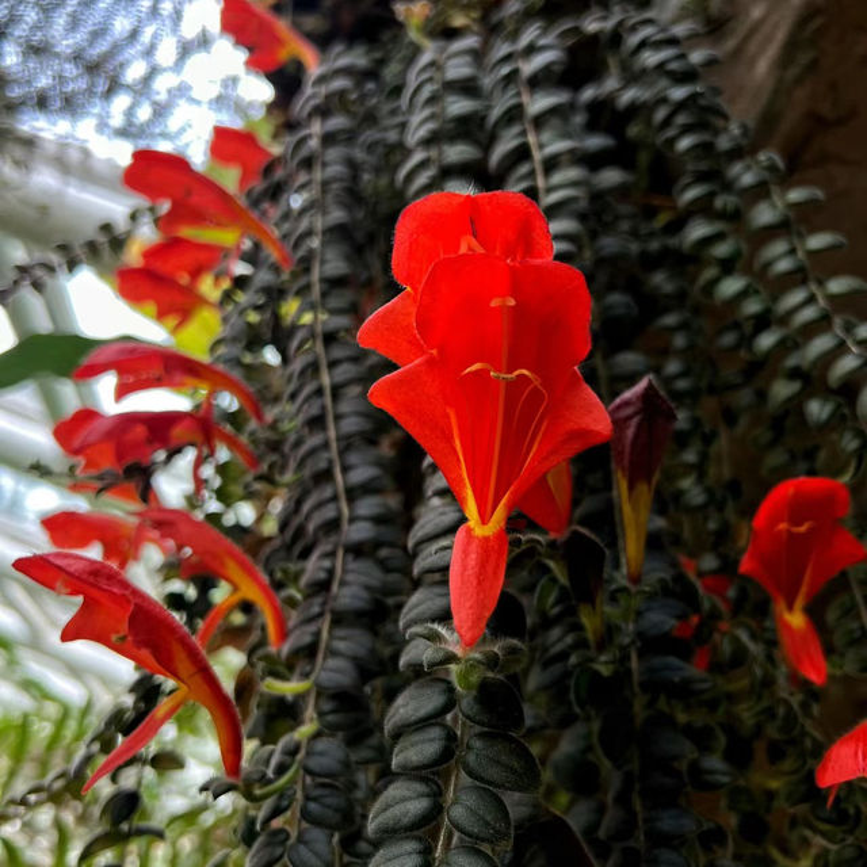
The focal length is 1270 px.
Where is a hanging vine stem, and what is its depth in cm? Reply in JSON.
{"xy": [333, 450], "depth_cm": 30.6}
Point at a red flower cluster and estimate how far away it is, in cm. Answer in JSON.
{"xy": [489, 371], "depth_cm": 22.6}
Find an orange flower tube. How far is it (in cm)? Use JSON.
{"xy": [218, 565], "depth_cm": 29.5}
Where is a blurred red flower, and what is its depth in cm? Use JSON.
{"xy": [142, 646], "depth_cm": 24.9}
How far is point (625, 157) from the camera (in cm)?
38.0
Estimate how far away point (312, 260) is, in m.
0.346
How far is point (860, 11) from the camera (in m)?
0.370
